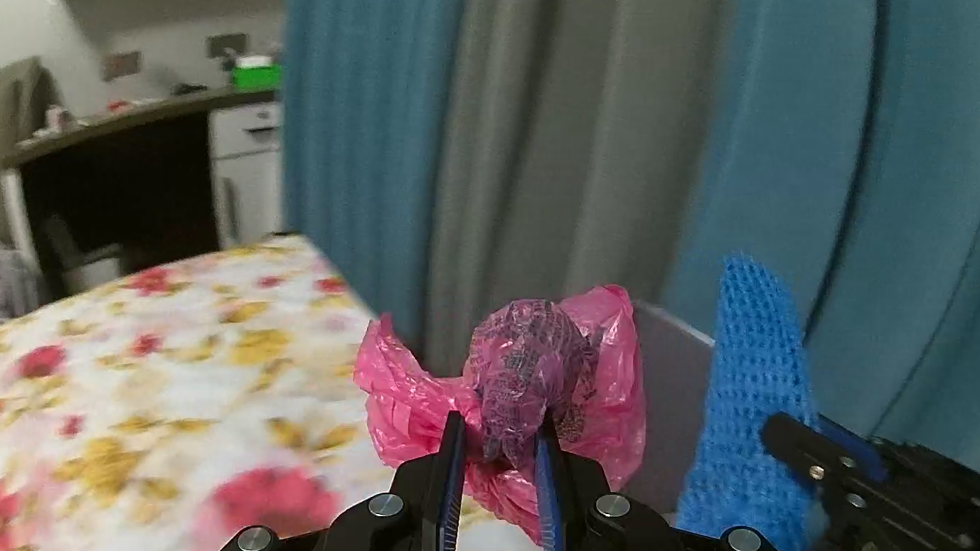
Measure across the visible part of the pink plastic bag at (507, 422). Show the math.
Physical size ~ 9.1 cm
Edge pixels: (373, 441), (644, 404)
Size in the image = sqrt((644 - 373)**2 + (441 - 404)**2) = 274 px
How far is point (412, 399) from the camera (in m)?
0.131
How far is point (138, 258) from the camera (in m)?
1.088
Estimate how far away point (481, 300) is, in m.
0.539
